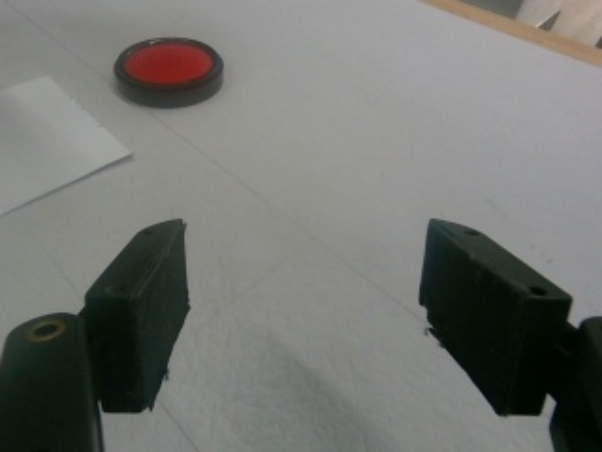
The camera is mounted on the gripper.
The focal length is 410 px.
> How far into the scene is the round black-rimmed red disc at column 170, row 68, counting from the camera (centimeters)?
Approximately 25.1cm.
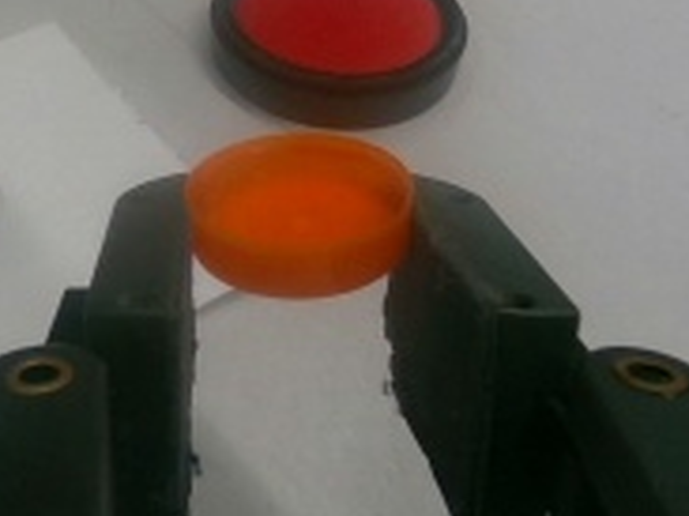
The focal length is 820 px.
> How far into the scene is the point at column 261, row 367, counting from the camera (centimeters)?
Approximately 16.3cm.
